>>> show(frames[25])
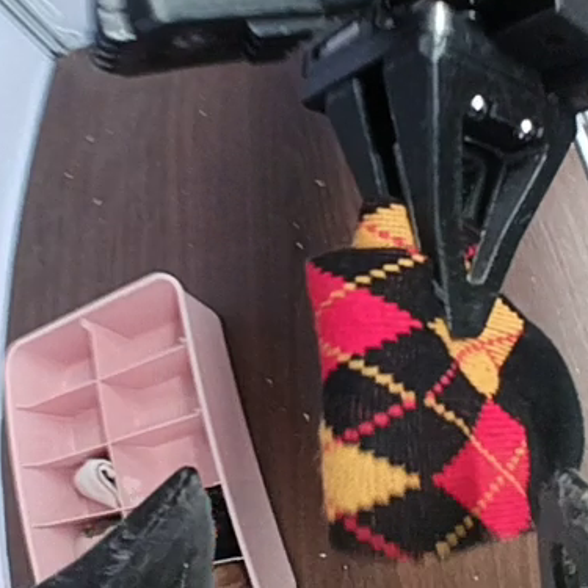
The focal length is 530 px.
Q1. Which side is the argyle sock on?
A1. right

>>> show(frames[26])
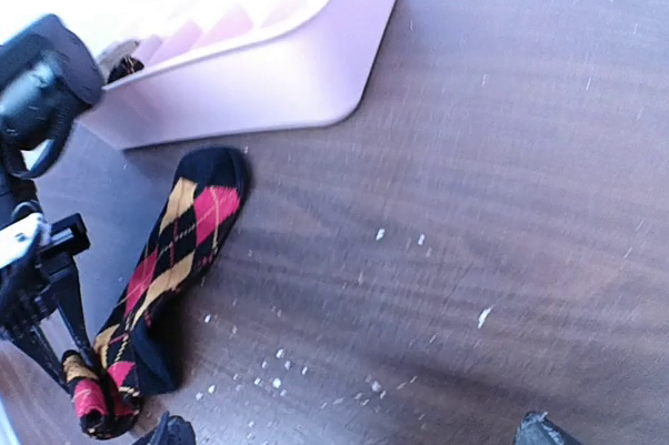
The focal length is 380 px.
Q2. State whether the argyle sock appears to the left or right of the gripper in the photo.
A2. left

